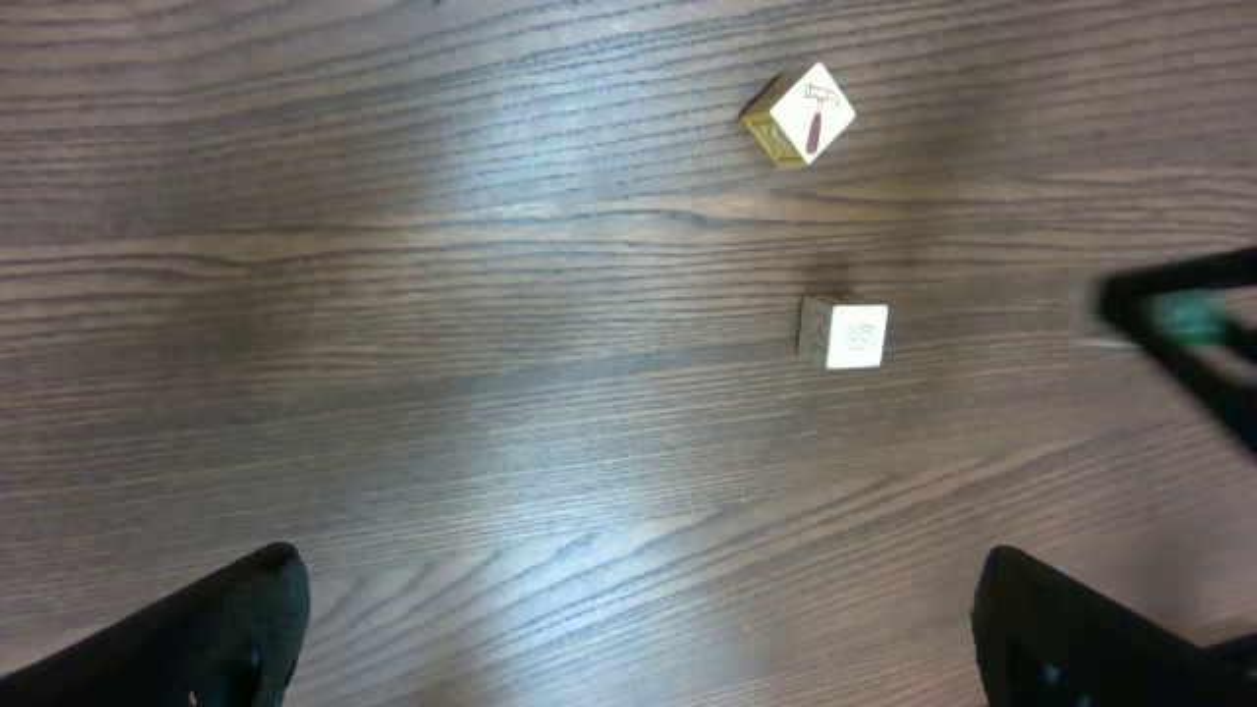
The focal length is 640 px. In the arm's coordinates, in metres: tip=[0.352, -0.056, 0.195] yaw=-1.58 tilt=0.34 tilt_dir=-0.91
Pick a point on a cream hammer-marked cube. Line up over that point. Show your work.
Cream hammer-marked cube: at (839, 323)
Going straight down, the gripper lands at: (507, 320)
Gap right in the image ≈ 0.149 m
Gap up in the image ≈ -0.002 m
Image right, in the arm's axes = (cos(yaw), sin(yaw)) = (cos(-1.58), sin(-1.58)) = (-0.009, -1.000)
Image up, in the arm's axes = (-sin(yaw), cos(yaw)) = (1.000, -0.009)
Move = gap right × image right + gap up × image up = 0.149 × (-0.009, -1.000) + (-0.002) × (1.000, -0.009) = (-0.003, -0.149) m
Goal = tip + move = (0.352, -0.056) + (-0.003, -0.149) = (0.349, -0.205) m
Distance to move = √((-0.003)² + (-0.149)²) = 0.149 m
Lined up before moving (within 0.02 m)? 0.149 ≥ 0.02, so no
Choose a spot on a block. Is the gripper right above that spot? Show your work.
Block: at (800, 110)
Going straight down, the gripper lands at: (507, 320)
Gap right in the image ≈ 0.120 m
Gap up in the image ≈ 0.090 m
Image right, in the arm's axes = (cos(yaw), sin(yaw)) = (cos(-1.58), sin(-1.58)) = (-0.009, -1.000)
Image up, in the arm's axes = (-sin(yaw), cos(yaw)) = (1.000, -0.009)
Move = gap right × image right + gap up × image up = 0.120 × (-0.009, -1.000) + 0.090 × (1.000, -0.009) = (0.089, -0.121) m
Goal = tip + move = (0.352, -0.056) + (0.089, -0.121) = (0.441, -0.177) m
Distance to move = √(0.089² + (-0.121)²) = 0.150 m
Lined up (within 0.02 m)? 0.150 ≥ 0.02, so no
